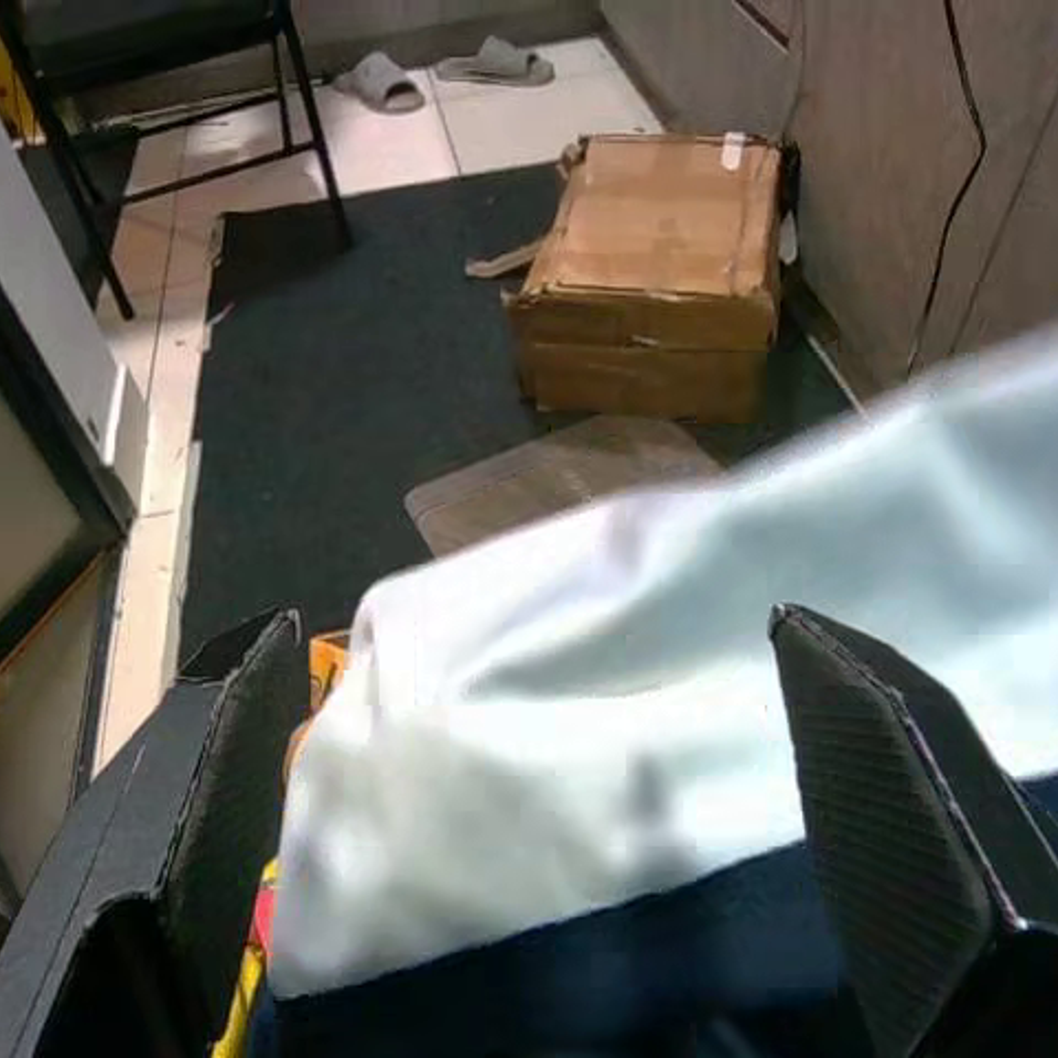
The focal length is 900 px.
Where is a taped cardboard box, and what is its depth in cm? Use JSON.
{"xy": [655, 267], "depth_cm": 97.9}
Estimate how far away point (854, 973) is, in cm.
9.0
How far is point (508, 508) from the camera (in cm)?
101.2
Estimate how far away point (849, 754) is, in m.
0.09
